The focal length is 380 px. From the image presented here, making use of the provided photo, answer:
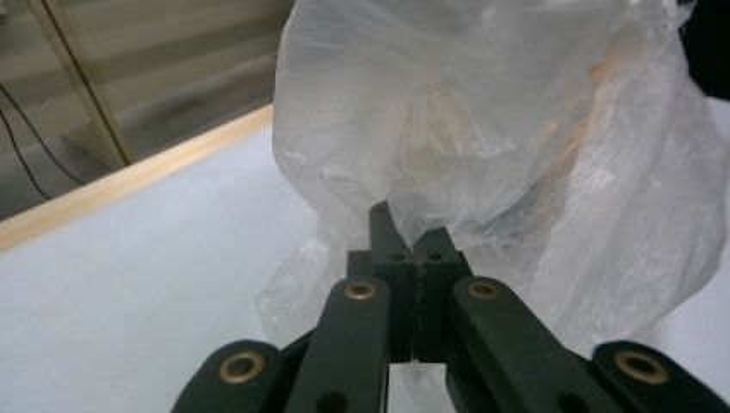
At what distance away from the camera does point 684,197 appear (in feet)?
0.46

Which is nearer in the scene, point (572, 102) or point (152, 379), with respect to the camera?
point (572, 102)

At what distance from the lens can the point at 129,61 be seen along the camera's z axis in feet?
4.37

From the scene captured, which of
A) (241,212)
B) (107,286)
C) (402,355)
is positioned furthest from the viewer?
(241,212)

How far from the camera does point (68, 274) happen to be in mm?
264

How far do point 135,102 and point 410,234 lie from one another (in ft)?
5.36

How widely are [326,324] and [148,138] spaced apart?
1.89 metres

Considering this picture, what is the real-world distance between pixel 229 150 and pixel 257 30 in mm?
1610

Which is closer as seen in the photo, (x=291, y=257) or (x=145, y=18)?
(x=291, y=257)

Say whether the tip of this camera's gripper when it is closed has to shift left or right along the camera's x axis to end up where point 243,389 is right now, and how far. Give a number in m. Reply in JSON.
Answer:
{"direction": "left", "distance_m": 0.026}

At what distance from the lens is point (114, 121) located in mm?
1371

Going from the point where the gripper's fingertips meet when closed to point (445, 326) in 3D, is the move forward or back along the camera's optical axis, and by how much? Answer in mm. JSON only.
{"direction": "back", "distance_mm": 33}

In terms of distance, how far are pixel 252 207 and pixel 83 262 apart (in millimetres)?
127

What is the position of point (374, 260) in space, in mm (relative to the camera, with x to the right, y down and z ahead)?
(2, 12, 83)

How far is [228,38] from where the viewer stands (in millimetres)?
1627

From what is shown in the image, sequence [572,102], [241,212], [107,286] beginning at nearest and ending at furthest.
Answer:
[572,102] → [107,286] → [241,212]

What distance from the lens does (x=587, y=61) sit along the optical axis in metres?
0.13

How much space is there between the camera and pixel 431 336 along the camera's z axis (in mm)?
83

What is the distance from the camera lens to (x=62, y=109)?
4.001 feet

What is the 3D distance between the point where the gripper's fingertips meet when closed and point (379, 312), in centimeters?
5.0

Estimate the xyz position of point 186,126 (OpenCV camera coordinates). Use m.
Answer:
(-0.842, -0.380, 1.757)

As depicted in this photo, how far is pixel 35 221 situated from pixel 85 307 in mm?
139

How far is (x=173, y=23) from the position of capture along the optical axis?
1408 mm

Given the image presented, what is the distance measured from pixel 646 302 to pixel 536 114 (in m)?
0.09

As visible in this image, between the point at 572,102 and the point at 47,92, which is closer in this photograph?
the point at 572,102

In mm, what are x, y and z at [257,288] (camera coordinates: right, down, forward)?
(-75, 57, 259)

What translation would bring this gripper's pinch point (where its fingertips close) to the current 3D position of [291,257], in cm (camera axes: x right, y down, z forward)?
(-6.4, 3.0, 16.4)
